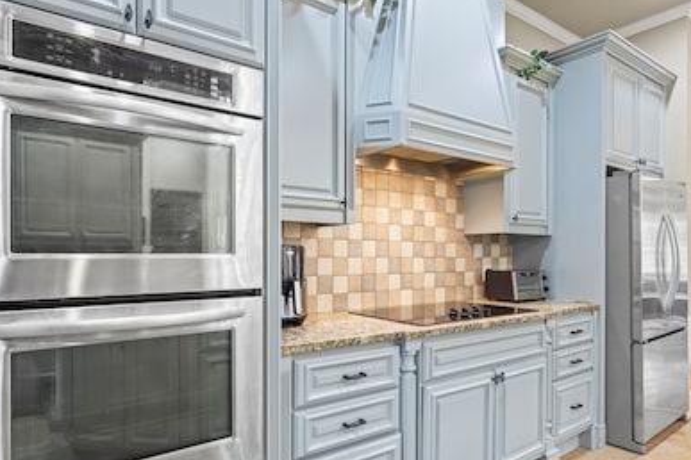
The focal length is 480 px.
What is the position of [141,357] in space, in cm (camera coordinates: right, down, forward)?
(-55, 35, 127)

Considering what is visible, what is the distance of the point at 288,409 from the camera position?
158 centimetres

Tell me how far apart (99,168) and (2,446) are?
2.26 feet

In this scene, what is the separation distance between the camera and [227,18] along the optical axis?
1.48 m

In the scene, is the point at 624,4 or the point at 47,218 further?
the point at 624,4

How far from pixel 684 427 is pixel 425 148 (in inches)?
113

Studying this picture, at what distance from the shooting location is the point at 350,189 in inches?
82.1

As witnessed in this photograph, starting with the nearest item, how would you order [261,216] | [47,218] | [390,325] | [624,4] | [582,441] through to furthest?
[47,218] → [261,216] → [390,325] → [582,441] → [624,4]

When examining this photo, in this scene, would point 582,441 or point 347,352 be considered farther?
point 582,441

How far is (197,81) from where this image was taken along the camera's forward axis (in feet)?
4.58

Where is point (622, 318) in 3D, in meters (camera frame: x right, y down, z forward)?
(1.71, 0.55, 2.90)

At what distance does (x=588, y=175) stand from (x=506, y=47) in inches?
37.6

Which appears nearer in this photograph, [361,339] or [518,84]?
[361,339]

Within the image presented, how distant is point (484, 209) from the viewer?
3005 mm

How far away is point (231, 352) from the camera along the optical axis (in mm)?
1414

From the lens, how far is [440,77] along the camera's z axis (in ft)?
7.84

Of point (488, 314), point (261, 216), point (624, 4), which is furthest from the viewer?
point (624, 4)

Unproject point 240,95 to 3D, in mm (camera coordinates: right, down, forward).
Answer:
(-316, -402, 1467)

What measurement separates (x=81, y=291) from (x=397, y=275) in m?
1.87

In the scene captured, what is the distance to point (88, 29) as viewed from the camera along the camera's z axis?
124cm

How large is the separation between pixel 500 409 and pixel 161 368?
166 centimetres

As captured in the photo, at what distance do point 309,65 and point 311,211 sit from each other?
59 cm

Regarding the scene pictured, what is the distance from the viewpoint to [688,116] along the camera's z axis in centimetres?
357
